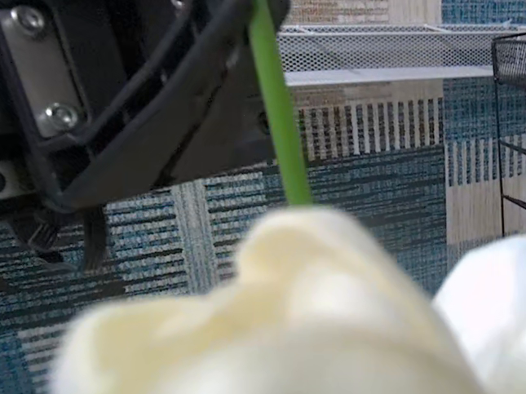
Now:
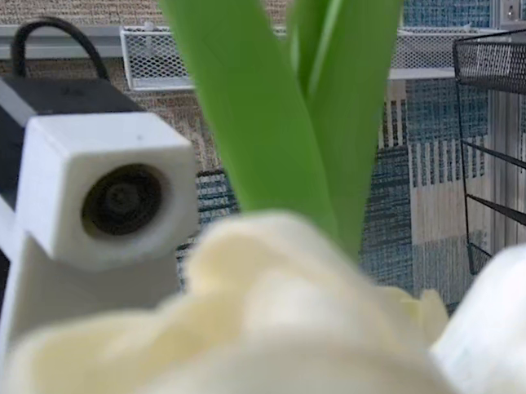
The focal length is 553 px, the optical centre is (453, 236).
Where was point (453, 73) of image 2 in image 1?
[492, 71]
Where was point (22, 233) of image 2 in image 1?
moved
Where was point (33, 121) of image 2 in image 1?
moved
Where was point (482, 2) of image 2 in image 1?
out of view
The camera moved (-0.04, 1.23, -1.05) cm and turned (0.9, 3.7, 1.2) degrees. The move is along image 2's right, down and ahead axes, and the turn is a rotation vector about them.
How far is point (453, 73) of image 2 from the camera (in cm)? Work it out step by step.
Match in image 1: (492, 71)
Lens distortion: small, but non-square pixels can throw off triangulation
Depth: about 72.6 cm
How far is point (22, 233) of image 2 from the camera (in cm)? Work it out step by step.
Match in image 1: it moved, so can't triangulate
Depth: about 13.3 cm
